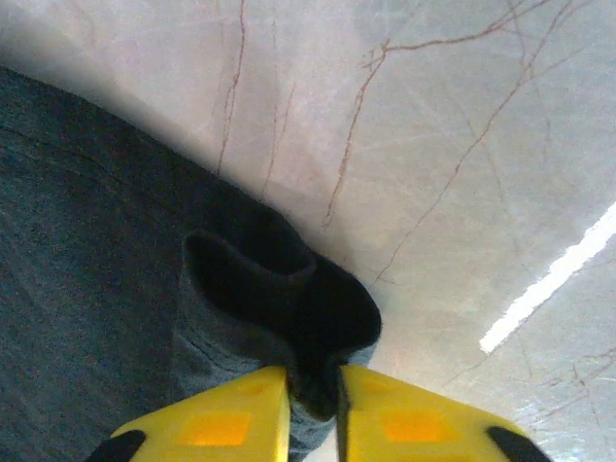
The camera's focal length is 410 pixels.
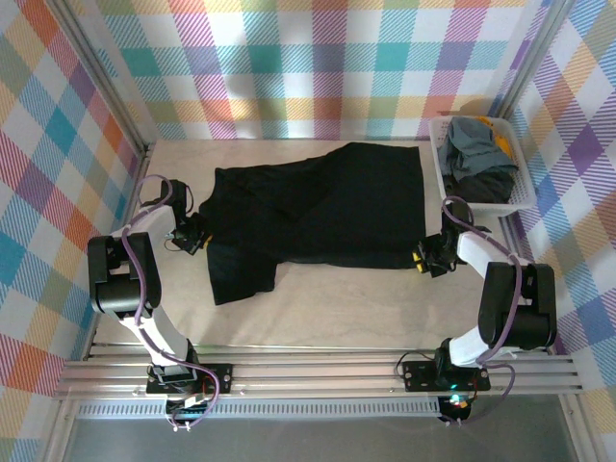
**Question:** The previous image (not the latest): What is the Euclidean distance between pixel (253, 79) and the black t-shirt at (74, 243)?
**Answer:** 7.4 cm

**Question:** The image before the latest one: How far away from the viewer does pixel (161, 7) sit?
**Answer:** 7.5 cm

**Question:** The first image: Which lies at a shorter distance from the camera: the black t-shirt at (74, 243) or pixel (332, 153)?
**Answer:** Pixel (332, 153)

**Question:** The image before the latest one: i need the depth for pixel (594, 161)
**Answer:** 6.5 cm

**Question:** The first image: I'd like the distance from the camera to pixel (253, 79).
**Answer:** 7.7 cm

